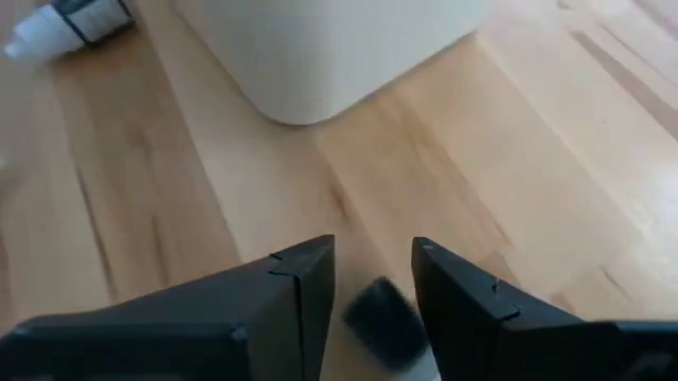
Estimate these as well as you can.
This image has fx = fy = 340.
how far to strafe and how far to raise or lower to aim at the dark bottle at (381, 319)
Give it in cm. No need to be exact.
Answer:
right by 0, down by 2
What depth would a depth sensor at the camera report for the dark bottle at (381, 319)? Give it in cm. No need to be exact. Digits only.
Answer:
11
